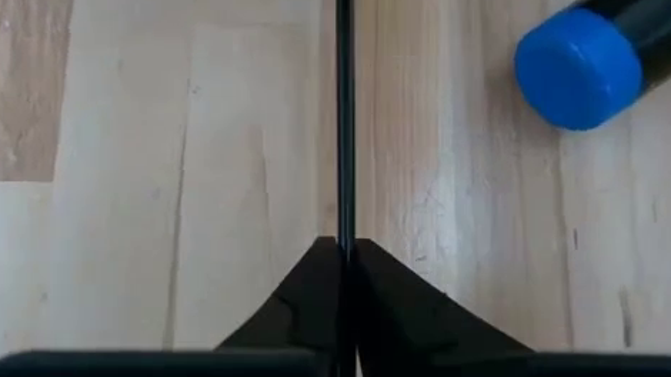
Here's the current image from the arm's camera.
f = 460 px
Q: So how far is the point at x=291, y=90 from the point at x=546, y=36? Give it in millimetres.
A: 77 mm
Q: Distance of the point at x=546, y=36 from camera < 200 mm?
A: Yes
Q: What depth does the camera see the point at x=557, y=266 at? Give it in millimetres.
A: 148 mm
